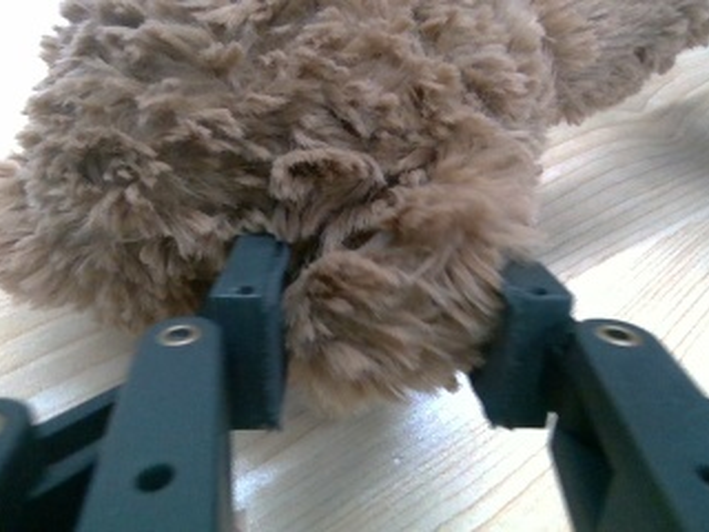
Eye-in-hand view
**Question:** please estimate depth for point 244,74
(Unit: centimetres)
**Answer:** 9.1 cm

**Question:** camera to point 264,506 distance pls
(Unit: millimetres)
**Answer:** 135 mm

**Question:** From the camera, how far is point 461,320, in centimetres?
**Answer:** 8.5 cm

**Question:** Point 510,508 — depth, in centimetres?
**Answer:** 14.6 cm

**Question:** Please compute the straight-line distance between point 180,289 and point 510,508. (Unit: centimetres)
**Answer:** 11.7 cm

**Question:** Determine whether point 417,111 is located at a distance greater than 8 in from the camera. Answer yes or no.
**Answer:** No

